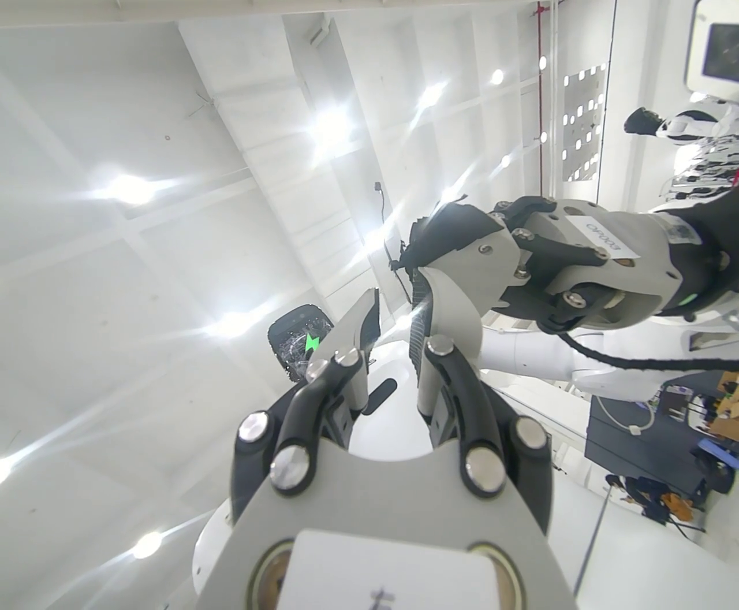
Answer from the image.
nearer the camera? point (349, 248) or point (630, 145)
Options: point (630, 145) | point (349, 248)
point (349, 248)
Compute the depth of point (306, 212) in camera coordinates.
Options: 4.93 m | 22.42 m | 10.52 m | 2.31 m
2.31 m
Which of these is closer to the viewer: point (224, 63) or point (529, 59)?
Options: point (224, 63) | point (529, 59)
point (224, 63)
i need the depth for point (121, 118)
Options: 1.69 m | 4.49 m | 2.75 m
1.69 m
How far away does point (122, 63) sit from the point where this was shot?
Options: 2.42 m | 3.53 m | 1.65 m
1.65 m
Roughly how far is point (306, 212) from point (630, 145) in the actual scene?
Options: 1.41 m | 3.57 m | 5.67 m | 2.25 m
5.67 m
